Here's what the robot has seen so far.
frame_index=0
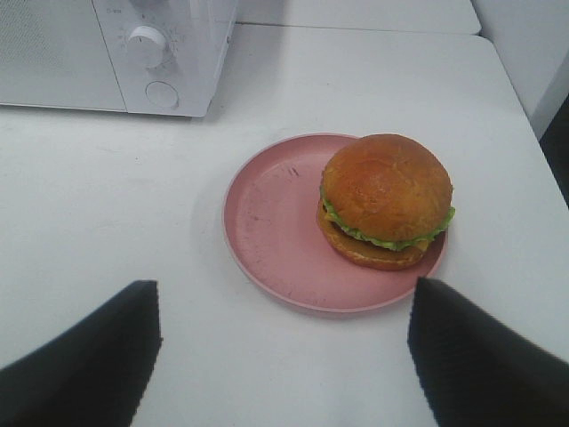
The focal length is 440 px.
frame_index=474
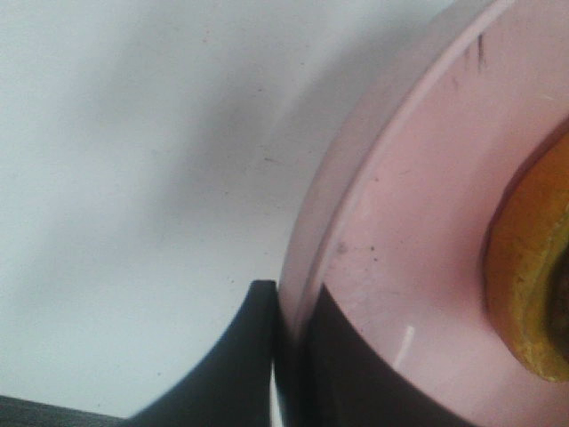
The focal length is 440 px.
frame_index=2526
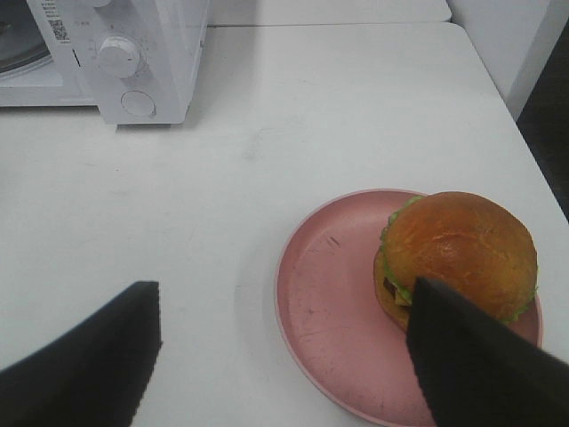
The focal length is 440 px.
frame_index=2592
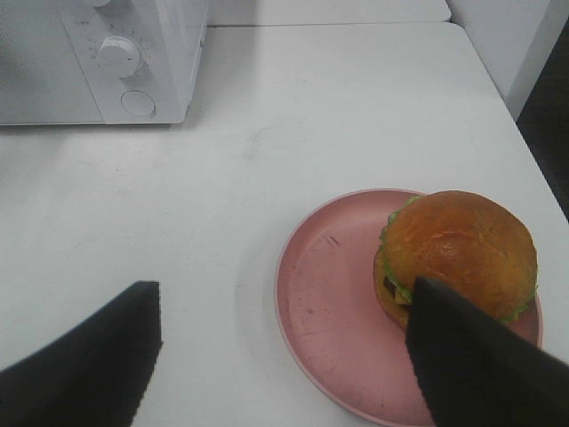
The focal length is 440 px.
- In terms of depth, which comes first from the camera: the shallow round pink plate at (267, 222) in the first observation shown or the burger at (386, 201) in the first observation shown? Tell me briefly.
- The burger is nearer the lens.
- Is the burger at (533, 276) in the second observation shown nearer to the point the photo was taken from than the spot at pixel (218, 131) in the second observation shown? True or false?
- true
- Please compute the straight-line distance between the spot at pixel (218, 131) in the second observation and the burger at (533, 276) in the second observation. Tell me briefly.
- They're about 12.8cm apart.
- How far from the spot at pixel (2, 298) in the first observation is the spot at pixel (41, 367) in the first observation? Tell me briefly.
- 37.5cm or so.
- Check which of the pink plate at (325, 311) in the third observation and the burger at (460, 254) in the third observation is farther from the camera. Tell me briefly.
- It's the pink plate.
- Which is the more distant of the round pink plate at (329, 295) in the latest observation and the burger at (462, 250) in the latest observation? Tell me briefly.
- That would be the round pink plate.
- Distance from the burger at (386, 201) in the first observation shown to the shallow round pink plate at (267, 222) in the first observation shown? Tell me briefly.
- Around 13.6cm, point to point.
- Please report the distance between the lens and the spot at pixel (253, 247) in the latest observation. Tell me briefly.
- I'd estimate 42.2cm.
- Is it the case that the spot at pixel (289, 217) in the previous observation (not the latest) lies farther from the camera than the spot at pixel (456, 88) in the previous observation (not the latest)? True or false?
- false
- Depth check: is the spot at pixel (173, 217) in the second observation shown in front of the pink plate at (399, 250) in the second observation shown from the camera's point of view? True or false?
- false
